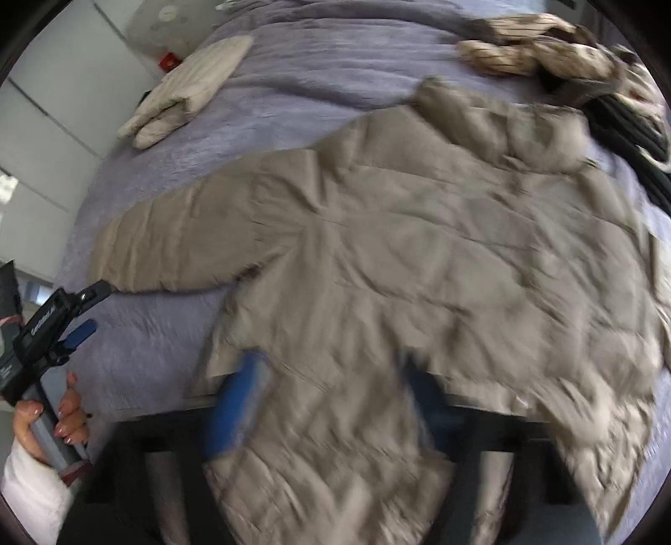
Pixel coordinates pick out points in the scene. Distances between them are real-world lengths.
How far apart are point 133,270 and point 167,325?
4.60 inches

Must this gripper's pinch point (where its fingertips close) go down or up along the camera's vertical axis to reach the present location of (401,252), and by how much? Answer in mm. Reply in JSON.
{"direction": "up", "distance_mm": 62}

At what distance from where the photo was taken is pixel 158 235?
297 mm

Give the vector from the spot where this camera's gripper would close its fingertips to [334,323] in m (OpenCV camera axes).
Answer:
(0.006, -0.005, 0.075)

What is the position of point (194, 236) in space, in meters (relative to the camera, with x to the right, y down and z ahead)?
(-0.155, -0.056, 0.274)

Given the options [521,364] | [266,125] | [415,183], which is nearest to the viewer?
[521,364]

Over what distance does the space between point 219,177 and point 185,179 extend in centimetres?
10.0

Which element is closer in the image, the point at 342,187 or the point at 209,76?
the point at 342,187

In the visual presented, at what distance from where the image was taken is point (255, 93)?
37.7 centimetres

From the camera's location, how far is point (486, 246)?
0.179 metres

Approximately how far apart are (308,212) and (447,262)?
0.134 m

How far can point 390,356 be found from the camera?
18.1 cm

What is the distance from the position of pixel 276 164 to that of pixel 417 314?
0.697ft

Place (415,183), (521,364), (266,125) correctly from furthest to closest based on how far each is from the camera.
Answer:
(266,125) → (415,183) → (521,364)

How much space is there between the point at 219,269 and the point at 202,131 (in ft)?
1.079

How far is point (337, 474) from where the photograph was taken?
160 mm

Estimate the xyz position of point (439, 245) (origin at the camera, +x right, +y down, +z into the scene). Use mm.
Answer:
(94, -31, 194)

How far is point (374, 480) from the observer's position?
0.151 meters

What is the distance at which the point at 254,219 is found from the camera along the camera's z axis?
25.3 cm

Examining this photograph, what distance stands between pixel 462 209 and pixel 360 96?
24.1 cm

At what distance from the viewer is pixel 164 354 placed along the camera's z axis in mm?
266

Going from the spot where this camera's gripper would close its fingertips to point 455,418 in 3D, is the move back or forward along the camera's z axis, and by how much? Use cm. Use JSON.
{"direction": "back", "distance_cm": 6.6}

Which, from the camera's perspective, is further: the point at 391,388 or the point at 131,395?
the point at 131,395

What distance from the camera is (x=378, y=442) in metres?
0.159

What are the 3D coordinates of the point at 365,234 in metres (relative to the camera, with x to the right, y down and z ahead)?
(0.035, -0.042, 0.217)

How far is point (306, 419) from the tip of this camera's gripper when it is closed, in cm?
8.7

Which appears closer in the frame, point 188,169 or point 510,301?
point 510,301
